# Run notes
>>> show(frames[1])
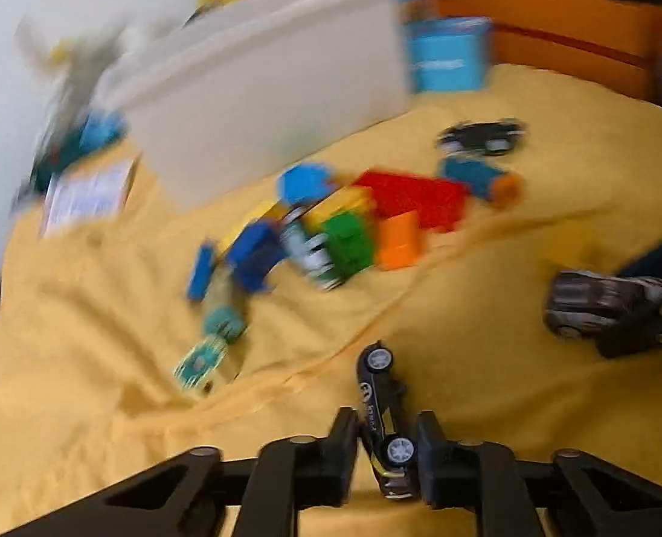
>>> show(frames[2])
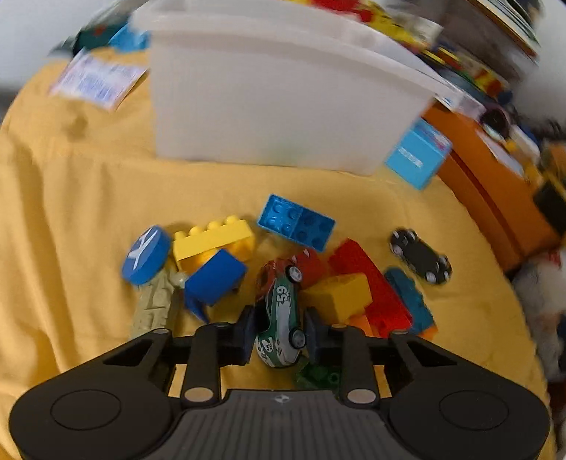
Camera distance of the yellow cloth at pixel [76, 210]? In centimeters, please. 16.4 cm
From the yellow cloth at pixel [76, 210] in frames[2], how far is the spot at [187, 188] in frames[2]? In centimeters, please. 9.2 cm
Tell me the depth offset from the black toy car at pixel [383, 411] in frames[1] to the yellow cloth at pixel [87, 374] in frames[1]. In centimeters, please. 11.4 cm
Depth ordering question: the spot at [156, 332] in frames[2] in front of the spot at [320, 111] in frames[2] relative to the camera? yes
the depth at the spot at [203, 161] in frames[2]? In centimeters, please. 23.6 cm
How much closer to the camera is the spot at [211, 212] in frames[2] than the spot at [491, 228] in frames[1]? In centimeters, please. 3.8 cm
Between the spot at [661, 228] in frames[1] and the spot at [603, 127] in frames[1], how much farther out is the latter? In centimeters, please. 8.5 cm
